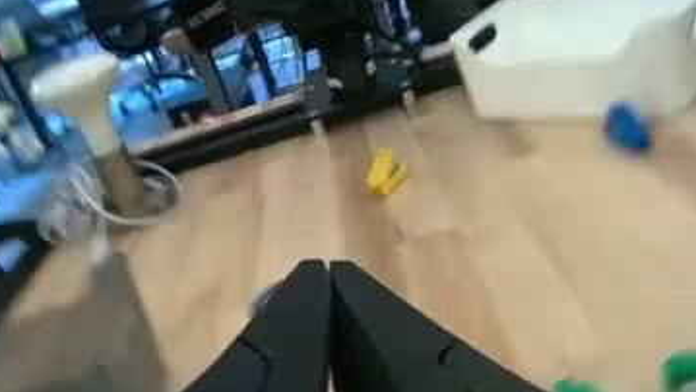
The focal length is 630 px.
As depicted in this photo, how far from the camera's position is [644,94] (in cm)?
51.2

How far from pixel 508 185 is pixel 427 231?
0.256ft

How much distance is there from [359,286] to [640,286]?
0.31 meters

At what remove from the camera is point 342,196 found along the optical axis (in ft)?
1.85

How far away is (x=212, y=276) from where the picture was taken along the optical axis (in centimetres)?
50.1

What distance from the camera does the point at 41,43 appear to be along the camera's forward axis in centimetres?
422.4

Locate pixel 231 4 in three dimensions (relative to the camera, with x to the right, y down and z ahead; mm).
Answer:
(-89, -146, 468)

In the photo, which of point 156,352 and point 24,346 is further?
point 24,346

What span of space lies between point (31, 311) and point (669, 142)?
21.17 inches

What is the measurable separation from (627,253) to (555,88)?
20.6 centimetres

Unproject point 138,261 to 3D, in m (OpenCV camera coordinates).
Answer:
(-0.194, 0.060, 0.564)

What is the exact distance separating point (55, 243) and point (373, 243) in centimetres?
37.9

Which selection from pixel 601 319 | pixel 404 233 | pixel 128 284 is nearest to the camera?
pixel 601 319

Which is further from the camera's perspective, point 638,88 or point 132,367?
point 638,88

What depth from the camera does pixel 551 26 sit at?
645 mm

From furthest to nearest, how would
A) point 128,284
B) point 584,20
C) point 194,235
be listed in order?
point 584,20 > point 194,235 > point 128,284

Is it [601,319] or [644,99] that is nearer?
[601,319]

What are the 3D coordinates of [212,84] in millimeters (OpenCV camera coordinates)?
(-464, -380, 2095)

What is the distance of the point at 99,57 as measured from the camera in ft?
2.05

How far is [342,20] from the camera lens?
0.68 metres

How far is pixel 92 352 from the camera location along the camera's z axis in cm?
42.4

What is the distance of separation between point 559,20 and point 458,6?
1.60m

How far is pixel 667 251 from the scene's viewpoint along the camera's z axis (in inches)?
14.87
